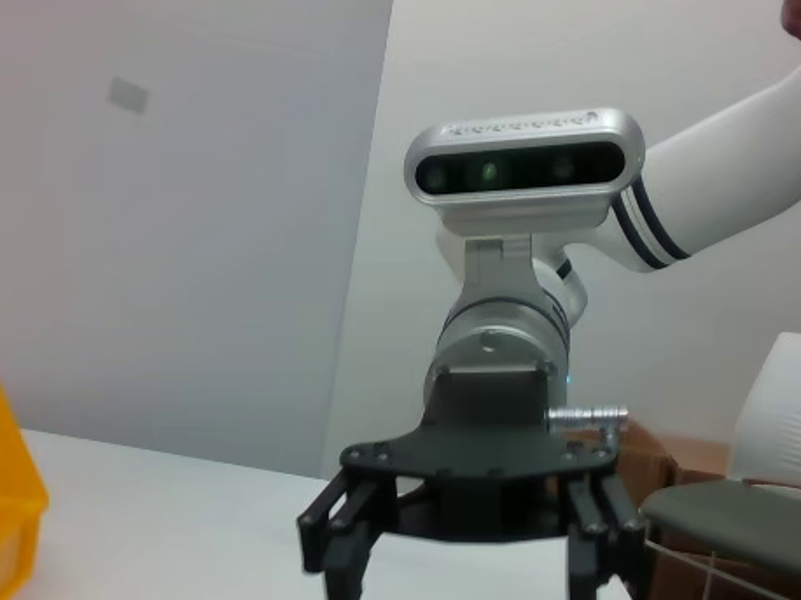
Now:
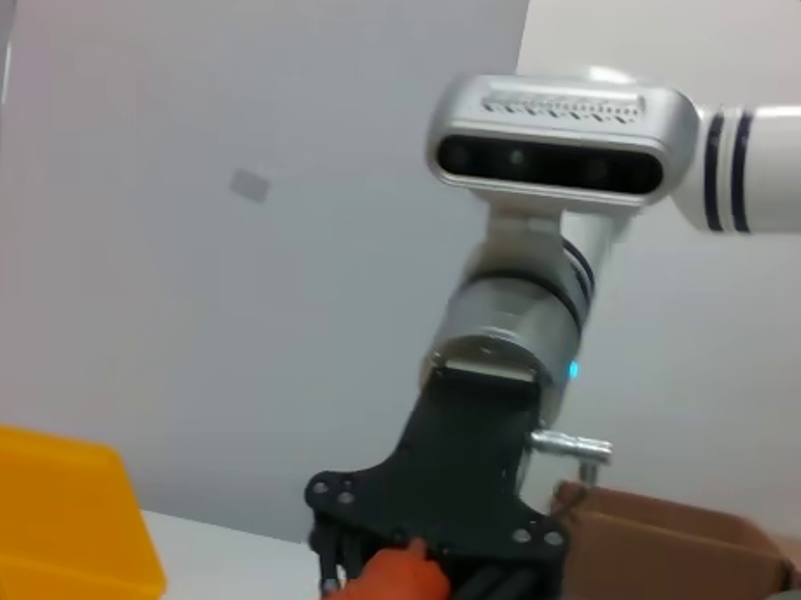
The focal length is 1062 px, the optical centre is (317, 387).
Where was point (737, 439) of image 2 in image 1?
[624, 345]
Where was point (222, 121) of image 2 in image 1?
[96, 28]
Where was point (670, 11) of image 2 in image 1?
out of view
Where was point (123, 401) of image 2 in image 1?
[6, 321]
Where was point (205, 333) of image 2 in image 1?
[88, 249]
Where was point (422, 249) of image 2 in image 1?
[306, 160]
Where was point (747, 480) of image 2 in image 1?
[634, 384]
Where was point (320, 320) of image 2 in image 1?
[206, 235]
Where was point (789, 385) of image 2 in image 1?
[673, 291]
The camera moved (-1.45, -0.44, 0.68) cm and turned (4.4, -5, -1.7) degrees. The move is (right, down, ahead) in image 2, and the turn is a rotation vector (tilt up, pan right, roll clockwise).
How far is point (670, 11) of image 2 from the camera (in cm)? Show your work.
In image 1: out of view, so can't triangulate
Depth by eye ≈ 256.9 cm
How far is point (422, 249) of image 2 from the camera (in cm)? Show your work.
In image 1: (306, 160)
Lens distortion: small
With the camera's turn undone = (306, 160) rotated by (-4.4, 5, 1.7) degrees = (404, 245)
Shift in x = 404 - 422 = -18 px
Pixels from centre = 404 - 317 = 87 px
Depth = (focal length * move right - pixels from centre * move ahead) / shift = (1062 * (-1.45) - 87 * 0.68) / (-18) = (-1539.9 - 59.16) / (-18) = -1599.06 / (-18) = 88.8 cm
